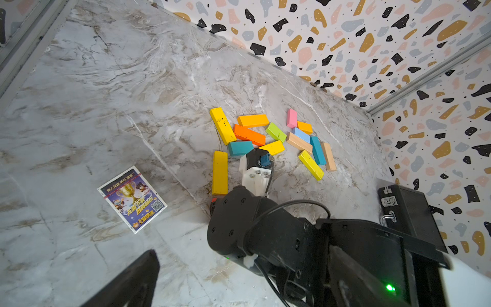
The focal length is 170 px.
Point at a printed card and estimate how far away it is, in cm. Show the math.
Location: (131, 199)
Edges: (116, 178), (151, 220)
Apparent span = sqrt((151 - 116)^2 + (220 - 178)^2) = 55 px
Actual span: about 8.6 cm
Distance from the camera = focal length * actual span / apparent span = 170 * 8.6 / 55 = 26.6 cm
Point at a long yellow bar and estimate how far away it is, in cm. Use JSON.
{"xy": [220, 172], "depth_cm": 36.6}
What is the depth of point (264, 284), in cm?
33.9
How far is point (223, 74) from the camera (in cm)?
49.3
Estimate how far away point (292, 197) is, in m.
0.445
